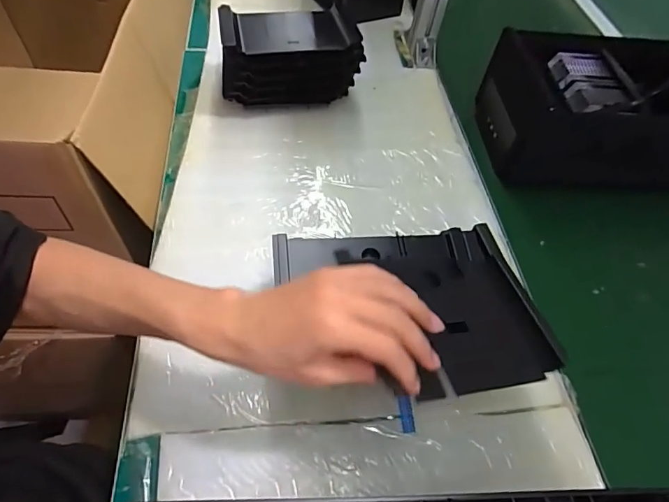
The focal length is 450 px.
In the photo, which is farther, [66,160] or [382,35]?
[382,35]

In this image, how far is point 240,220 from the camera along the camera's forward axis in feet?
1.855

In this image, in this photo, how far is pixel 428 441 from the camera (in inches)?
16.71

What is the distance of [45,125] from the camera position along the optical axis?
0.645 m

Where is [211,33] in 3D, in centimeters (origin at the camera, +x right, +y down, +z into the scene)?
(-21.8, -38.6, 80.8)

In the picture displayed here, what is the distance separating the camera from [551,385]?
462mm

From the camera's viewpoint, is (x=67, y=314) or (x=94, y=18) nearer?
(x=67, y=314)

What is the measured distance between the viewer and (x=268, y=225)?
56.2cm

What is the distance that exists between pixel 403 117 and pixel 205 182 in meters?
0.318

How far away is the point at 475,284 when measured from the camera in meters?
0.421

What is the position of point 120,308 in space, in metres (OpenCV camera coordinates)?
(-0.156, 0.042, 0.333)

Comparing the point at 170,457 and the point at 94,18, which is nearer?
the point at 170,457

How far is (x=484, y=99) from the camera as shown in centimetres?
69.3

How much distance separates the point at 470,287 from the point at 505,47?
412 mm

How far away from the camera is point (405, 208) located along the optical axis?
0.596 meters

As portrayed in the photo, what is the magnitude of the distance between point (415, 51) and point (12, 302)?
725 mm

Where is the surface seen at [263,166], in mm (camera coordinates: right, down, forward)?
(-96, -116, 624)

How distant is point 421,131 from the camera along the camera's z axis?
0.688m

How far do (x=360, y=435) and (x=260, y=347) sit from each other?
0.188 meters

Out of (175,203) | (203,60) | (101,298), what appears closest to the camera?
(101,298)

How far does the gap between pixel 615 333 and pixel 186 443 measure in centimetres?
48.4

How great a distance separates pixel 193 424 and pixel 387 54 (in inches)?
26.63

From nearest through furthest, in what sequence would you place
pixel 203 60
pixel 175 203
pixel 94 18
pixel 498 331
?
pixel 498 331
pixel 175 203
pixel 203 60
pixel 94 18
